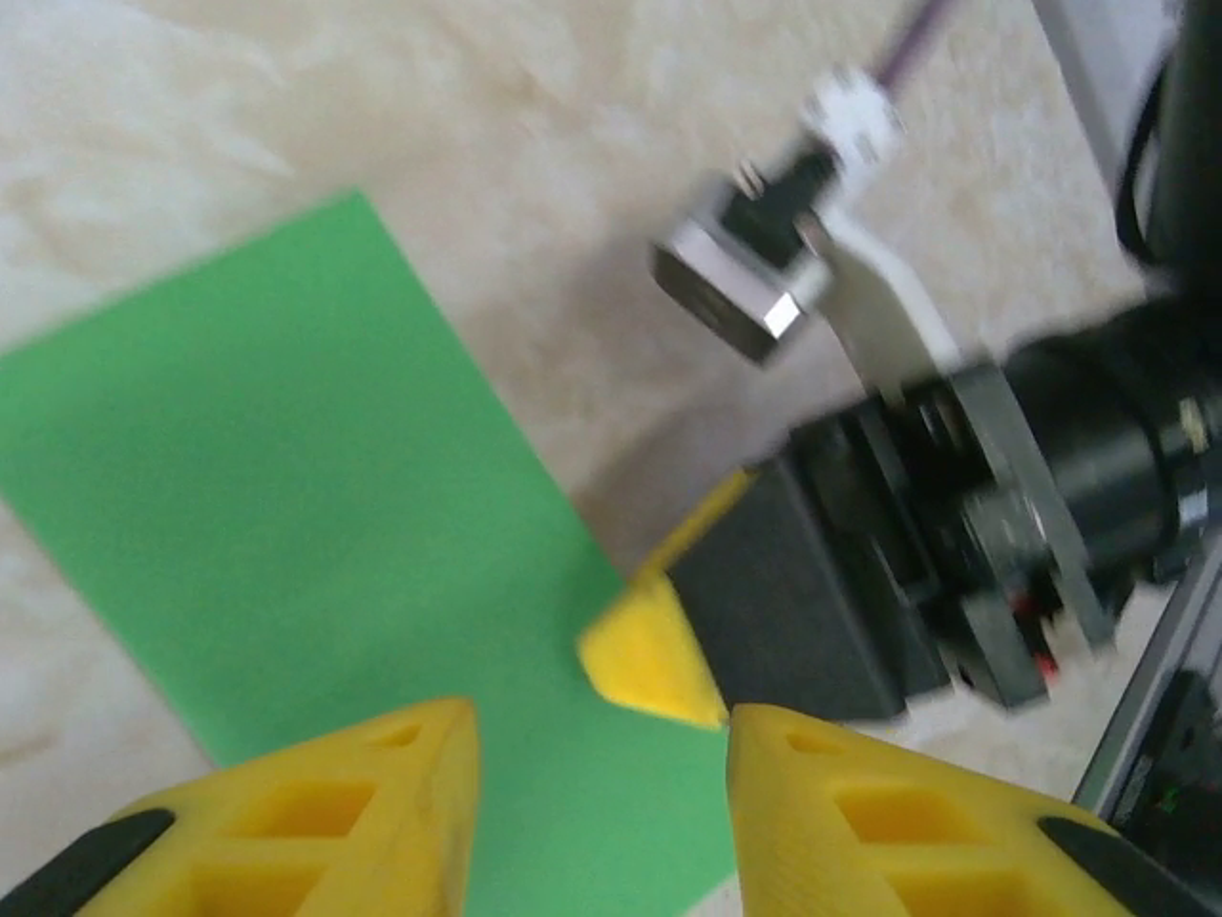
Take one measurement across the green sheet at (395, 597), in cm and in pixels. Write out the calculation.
True span ≈ 10.5 cm
Edges: (193, 733), (557, 490)
Span in pixels = √((557 - 193)² + (733 - 490)²) = 438 px
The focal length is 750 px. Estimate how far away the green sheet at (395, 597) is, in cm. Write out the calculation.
Distance = focal length · true span / span in pixels = 750 · 10.5 / 438 = 18.0 cm
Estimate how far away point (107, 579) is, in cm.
15.3
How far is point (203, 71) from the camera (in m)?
0.18
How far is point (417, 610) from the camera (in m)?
0.19
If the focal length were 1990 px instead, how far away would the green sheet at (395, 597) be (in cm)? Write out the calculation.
Distance = focal length · true span / span in pixels = 1990 · 10.5 / 438 = 47.7 cm
